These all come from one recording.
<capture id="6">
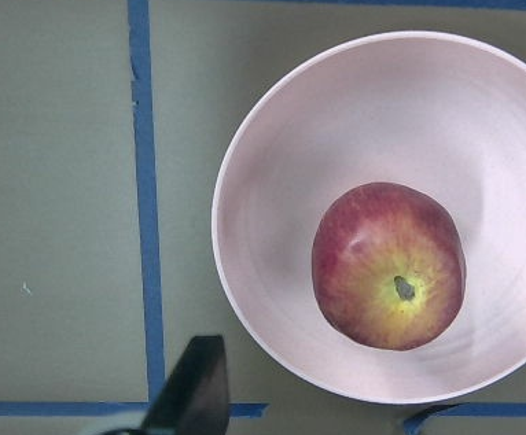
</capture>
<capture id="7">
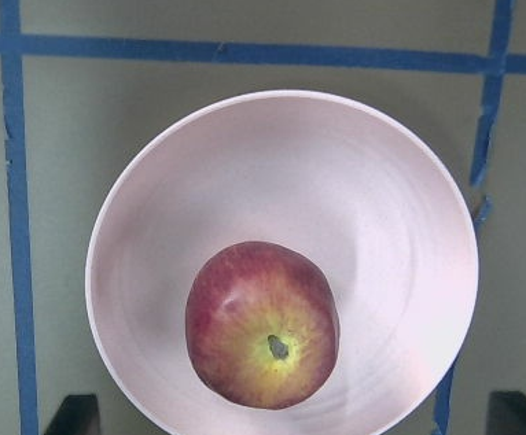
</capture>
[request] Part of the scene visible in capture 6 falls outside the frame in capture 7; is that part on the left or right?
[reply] left
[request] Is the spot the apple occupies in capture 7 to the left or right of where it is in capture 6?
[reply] left
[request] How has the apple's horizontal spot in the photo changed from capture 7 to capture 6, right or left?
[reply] right
